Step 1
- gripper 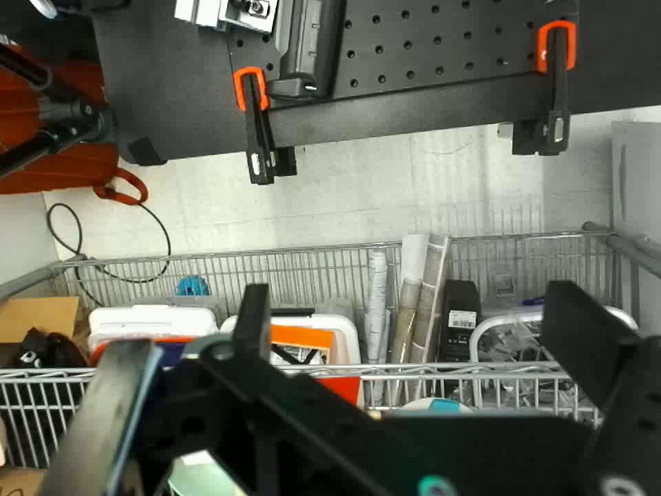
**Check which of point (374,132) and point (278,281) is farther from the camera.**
point (278,281)

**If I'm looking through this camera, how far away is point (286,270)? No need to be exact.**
125 centimetres

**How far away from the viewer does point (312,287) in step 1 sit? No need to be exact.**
125 centimetres

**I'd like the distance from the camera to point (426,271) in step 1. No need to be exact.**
111 centimetres

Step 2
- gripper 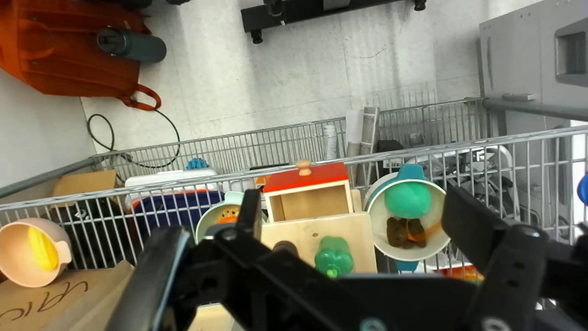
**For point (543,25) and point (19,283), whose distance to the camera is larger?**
point (543,25)

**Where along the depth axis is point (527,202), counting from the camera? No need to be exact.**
96 centimetres

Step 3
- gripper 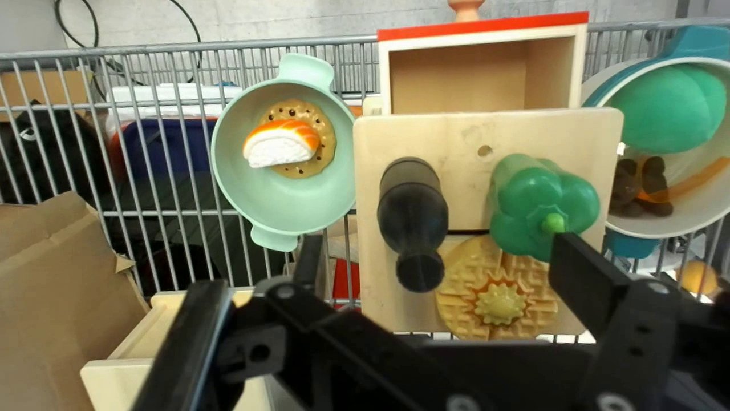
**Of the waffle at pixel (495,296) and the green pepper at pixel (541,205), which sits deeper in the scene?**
the waffle

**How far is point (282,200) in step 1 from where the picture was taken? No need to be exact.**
129 centimetres

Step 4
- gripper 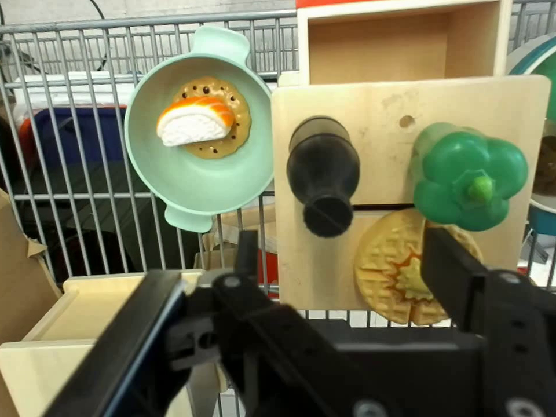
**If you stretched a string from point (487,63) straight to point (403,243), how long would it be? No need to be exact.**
11 centimetres

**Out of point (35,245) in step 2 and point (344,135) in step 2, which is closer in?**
point (35,245) in step 2

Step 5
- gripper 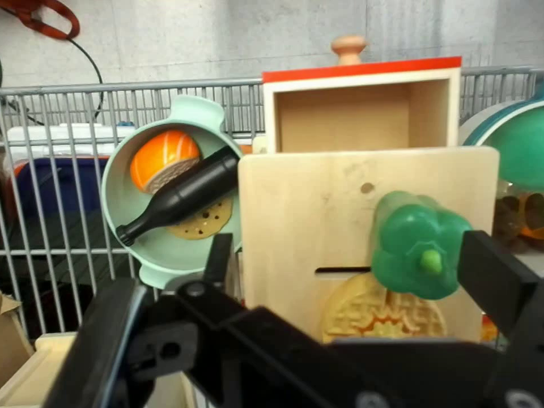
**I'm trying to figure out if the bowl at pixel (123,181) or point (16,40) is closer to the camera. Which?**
the bowl at pixel (123,181)

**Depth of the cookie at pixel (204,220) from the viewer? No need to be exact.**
35 centimetres

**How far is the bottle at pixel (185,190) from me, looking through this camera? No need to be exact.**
31 centimetres

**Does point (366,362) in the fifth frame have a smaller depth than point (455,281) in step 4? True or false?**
true

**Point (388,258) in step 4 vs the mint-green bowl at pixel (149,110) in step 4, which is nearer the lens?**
point (388,258) in step 4

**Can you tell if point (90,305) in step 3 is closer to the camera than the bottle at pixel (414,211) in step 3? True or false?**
false

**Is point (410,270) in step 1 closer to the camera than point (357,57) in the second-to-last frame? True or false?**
false

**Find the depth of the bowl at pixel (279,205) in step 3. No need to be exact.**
35 centimetres

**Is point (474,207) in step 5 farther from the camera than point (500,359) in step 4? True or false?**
true

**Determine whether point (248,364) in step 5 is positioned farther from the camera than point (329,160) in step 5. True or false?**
false

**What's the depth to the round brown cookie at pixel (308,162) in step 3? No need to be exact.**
34 centimetres

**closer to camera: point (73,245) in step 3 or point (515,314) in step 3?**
point (515,314) in step 3

